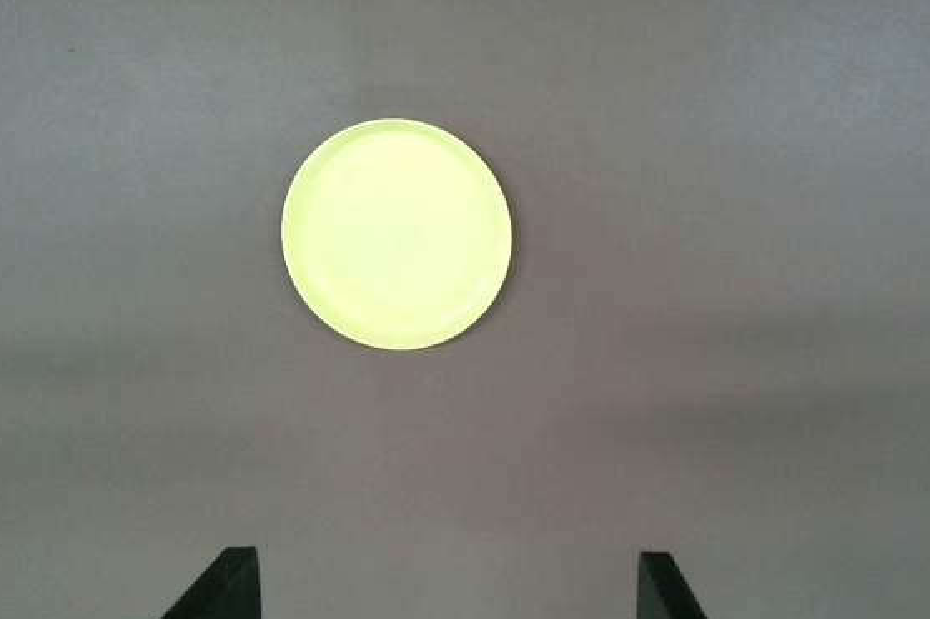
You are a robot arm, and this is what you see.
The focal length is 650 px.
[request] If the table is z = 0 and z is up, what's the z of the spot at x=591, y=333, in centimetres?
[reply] ~0 cm
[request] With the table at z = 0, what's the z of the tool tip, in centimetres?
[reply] ~39 cm
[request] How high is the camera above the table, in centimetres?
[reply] ~54 cm
